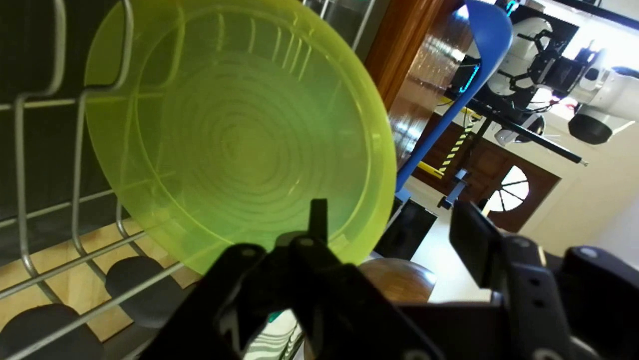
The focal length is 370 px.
> What's the distance to the plate located at (249, 135) from the camera position? I need it in millimetres. Roughly is fine.
Approx. 210 millimeters
> What depth would a depth sensor at the camera report for the spot at (551, 207)? I need it in millimetres. Roughly is fine.
Approx. 4205 millimeters
> Quick one: the spot at (508, 92) nearer the lens than the spot at (592, 130)?
No
> depth of the spot at (422, 210)
I need it in millimetres. Roughly is fine.
Approx. 4367 millimeters
> Estimate how far from the lens the spot at (129, 224) is. I need it in millimetres. Roughly is fine.
Approx. 282 millimeters
